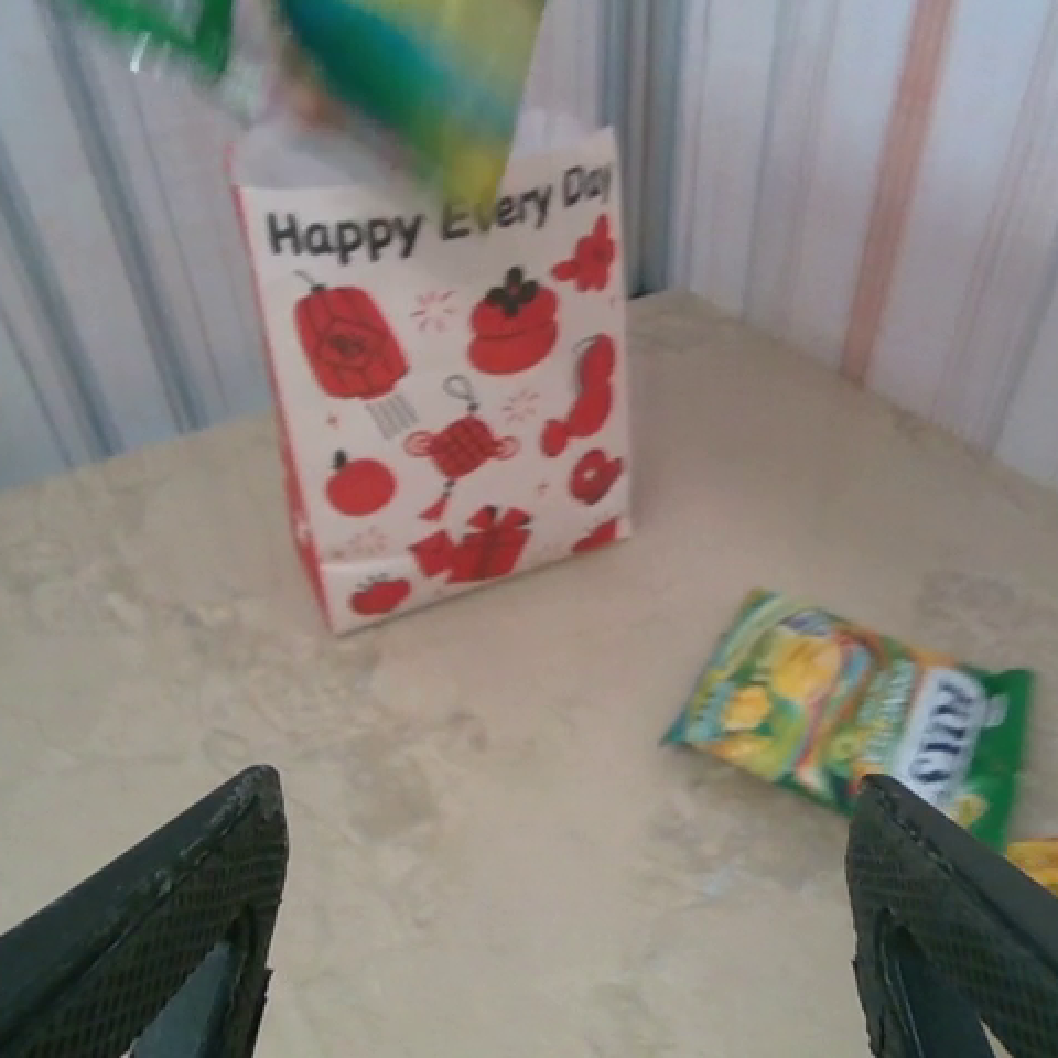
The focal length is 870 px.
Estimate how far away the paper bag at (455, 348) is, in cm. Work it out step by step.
True size: about 19.5 cm
Opposite edges: (271, 381), (627, 319)
Size in pixels = sqrt((627 - 271)^2 + (381 - 319)^2) = 361 px
Distance from the camera = focal length * true size / size in pixels = 870 * 19.5 / 361 = 47.0 cm
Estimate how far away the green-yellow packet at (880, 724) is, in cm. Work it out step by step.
True size: about 15.9 cm
Opposite edges: (704, 669), (1021, 768)
Size in pixels = sqrt((1021 - 704)^2 + (768 - 669)^2) = 332 px
Distance from the camera = focal length * true size / size in pixels = 870 * 15.9 / 332 = 41.7 cm
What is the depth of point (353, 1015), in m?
0.356
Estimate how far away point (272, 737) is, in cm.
46.9
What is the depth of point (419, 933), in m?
0.382
